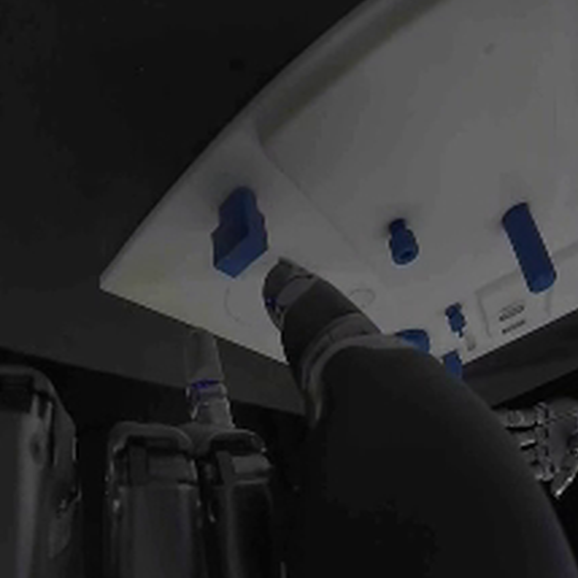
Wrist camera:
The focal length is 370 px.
The segment joining the point at column 519, row 303 and the block @ column 241, row 233 has a length of 0.273 m.
The estimated distance from the point at column 163, row 212 to the point at column 328, row 193 is 0.074 m.
From the lens, the block @ column 241, row 233 is about 0.148 m away.
